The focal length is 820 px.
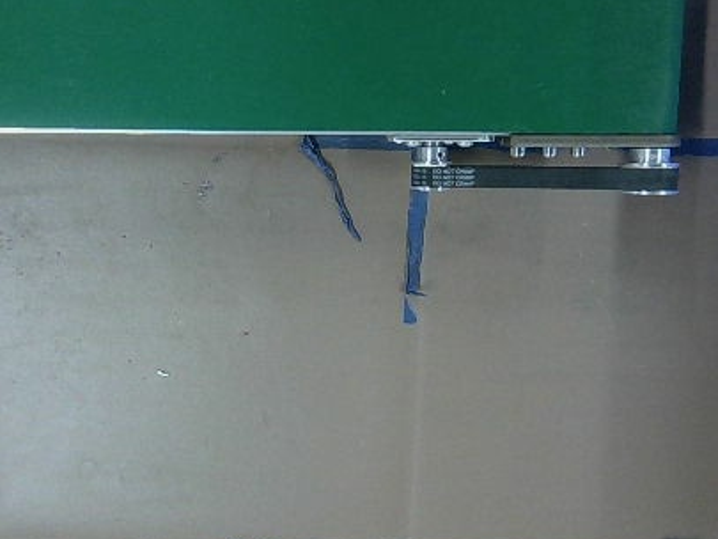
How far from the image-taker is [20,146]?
44.6 cm

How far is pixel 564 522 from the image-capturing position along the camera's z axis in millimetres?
485

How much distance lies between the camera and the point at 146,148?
0.45 m

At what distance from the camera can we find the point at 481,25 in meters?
0.37

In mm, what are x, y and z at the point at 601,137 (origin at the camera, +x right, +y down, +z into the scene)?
(111, -60, 379)

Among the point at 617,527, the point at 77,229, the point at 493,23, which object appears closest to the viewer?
the point at 493,23

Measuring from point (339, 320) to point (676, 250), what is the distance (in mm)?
191

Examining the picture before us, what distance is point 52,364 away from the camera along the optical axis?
0.47 m

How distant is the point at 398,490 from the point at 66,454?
19.3 cm

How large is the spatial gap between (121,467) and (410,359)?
0.18 metres

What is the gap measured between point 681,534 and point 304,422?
0.758ft

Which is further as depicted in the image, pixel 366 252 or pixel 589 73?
pixel 366 252

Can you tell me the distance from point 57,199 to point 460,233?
22.3 cm

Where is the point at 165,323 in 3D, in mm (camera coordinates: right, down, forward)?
(-109, 30, 463)

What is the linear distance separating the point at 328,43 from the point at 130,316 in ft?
0.64

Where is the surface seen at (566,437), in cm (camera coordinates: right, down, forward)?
(11.9, 9.6, 47.7)

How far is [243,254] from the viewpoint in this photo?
458 mm

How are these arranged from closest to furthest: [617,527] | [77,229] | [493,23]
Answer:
[493,23] < [77,229] < [617,527]

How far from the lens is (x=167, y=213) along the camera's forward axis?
45.3cm

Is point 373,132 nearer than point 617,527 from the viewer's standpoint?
Yes

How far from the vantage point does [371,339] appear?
46.6 cm

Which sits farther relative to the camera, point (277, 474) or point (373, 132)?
point (277, 474)

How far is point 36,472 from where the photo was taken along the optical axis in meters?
0.47
